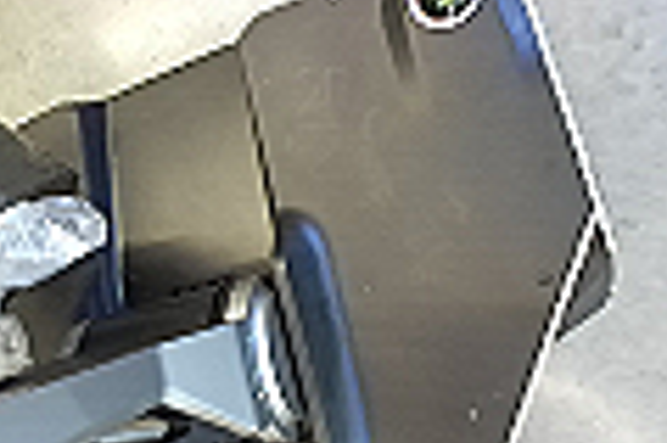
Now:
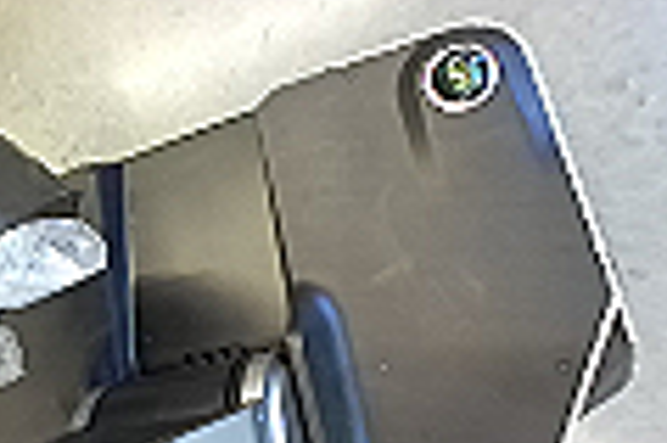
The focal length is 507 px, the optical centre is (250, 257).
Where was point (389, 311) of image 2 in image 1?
[371, 234]
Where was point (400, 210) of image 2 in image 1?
[384, 133]
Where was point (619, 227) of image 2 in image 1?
[612, 176]
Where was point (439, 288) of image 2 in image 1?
[422, 210]
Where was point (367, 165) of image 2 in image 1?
[351, 89]
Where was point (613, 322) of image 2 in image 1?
[591, 238]
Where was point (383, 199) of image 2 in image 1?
[367, 122]
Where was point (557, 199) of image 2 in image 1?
[541, 112]
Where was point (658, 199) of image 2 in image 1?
[650, 142]
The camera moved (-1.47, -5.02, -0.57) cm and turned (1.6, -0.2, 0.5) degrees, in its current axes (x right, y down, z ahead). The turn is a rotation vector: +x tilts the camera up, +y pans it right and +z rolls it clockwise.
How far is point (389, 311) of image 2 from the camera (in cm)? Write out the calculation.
Same point in image 1: (371, 234)
Lens distortion: small
Corrected for the turn = (371, 234) rotated by (-1.6, 0.2, -0.5) degrees = (373, 247)
Parallax in y = 247 − 311 = -64 px
Pixels from centre = 247 − 257 = -10 px
Depth = (focal length × move down − pixels from centre × move ahead) ÷ parallax = (507 × (-5.02) − (-10) × (-0.57)) ÷ (-64) = (-2545.14 − 5.7) ÷ (-64) = -2550.84 ÷ (-64) = 39.9 cm
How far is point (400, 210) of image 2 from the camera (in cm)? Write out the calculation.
Same point in image 1: (384, 133)
Lens distortion: small
Corrected for the turn = (384, 133) rotated by (-1.6, 0.2, -0.5) degrees = (384, 147)
Parallax in y = 147 − 210 = -63 px
Pixels from centre = 147 − 257 = -110 px
Depth = (focal length × move down − pixels from centre × move ahead) ÷ parallax = (507 × (-5.02) − (-110) × (-0.57)) ÷ (-63) = (-2545.14 − 62.7) ÷ (-63) = -2607.84 ÷ (-63) = 41.4 cm
